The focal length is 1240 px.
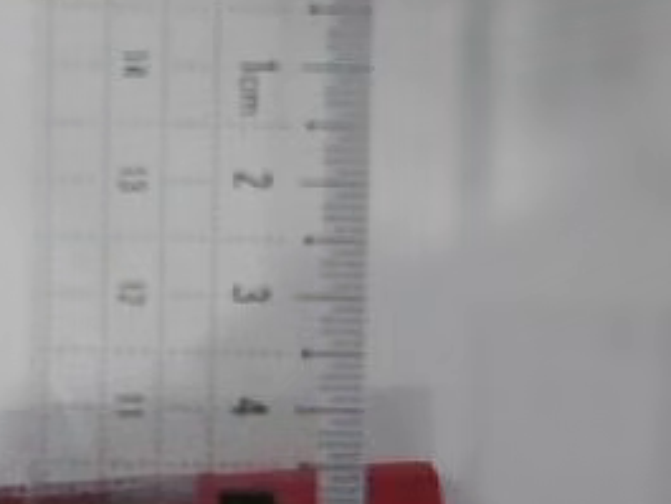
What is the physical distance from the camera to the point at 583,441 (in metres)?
0.182

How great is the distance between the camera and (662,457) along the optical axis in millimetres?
183

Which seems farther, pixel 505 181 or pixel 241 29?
pixel 505 181

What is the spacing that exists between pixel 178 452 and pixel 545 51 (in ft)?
0.318

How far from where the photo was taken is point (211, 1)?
12.3 centimetres

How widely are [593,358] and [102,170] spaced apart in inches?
3.58

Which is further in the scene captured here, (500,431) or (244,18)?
(500,431)

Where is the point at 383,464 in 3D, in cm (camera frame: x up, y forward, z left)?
(-2.9, 17.1, -0.7)

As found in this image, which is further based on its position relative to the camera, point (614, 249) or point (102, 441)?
point (614, 249)

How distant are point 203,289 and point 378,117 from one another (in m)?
0.074

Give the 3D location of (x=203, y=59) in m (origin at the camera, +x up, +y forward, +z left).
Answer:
(0.019, 0.121, 0.013)

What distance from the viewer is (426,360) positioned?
182 millimetres

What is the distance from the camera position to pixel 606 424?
0.183 meters

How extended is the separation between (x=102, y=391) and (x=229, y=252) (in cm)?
1.8

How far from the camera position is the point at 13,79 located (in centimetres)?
18.3

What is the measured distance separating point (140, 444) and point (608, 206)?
9.3 cm

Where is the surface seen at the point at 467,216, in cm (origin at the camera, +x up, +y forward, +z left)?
(0.5, 18.5, -1.9)

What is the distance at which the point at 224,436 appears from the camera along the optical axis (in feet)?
0.391

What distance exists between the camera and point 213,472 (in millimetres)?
119

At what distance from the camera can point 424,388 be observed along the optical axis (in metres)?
0.182

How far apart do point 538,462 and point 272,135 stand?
3.18 inches
